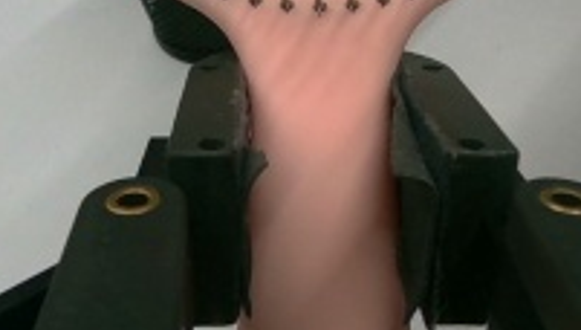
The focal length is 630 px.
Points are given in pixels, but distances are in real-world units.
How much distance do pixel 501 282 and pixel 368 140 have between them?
0.093 ft

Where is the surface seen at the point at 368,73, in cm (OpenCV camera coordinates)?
(1.2, -1.4, 9.6)

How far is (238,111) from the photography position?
0.296 feet

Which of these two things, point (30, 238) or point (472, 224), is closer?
point (472, 224)

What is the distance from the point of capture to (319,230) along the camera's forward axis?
0.09m

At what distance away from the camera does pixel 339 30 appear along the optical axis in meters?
0.10

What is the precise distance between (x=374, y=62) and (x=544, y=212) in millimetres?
36

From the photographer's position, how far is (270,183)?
0.10 metres

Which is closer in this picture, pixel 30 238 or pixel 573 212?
pixel 573 212

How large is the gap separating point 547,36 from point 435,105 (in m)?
0.16

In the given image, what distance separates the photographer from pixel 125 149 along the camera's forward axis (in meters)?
0.24

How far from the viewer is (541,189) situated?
0.254ft

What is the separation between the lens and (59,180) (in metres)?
0.24

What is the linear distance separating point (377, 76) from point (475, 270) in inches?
1.29

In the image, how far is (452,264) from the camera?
80mm

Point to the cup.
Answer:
[160, 1]

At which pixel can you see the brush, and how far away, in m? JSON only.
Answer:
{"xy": [319, 73], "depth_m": 0.095}

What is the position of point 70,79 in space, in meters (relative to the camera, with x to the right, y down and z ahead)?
(-0.099, -0.039, 0.280)

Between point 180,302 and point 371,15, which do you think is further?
point 371,15
